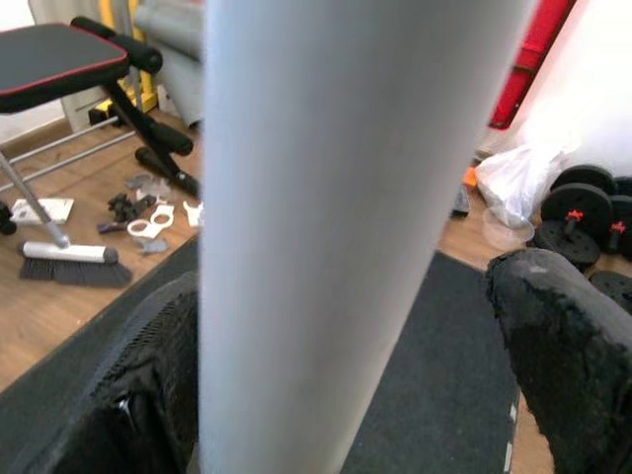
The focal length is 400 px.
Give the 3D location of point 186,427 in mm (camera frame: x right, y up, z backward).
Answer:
(-23, -35, -72)

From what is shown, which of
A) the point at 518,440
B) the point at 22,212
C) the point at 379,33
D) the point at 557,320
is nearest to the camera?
the point at 379,33

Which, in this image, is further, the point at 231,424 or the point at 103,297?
the point at 103,297

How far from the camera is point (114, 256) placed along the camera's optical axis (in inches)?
36.55

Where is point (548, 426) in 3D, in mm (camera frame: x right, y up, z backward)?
(44, -37, -76)

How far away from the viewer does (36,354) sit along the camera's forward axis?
84.2 cm

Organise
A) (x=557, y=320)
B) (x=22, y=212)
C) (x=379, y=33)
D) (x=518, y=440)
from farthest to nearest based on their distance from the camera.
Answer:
1. (x=22, y=212)
2. (x=518, y=440)
3. (x=557, y=320)
4. (x=379, y=33)

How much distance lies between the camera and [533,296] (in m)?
0.078

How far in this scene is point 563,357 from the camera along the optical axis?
0.229ft

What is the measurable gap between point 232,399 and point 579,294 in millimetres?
63

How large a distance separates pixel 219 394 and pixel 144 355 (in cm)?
1.5

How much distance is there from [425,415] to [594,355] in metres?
0.881

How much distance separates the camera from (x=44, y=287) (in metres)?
0.950

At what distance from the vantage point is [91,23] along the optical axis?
0.956 meters

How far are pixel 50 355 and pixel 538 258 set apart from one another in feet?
3.297

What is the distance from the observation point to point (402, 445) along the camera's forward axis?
0.793 m

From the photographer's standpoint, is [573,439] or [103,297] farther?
[103,297]

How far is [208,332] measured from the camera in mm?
66

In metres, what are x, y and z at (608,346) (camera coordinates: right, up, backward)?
(0.045, -0.018, -0.062)

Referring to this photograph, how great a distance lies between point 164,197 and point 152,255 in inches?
8.92

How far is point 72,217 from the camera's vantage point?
1112mm

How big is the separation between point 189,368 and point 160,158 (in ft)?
3.939

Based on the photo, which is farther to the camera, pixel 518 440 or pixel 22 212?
pixel 22 212
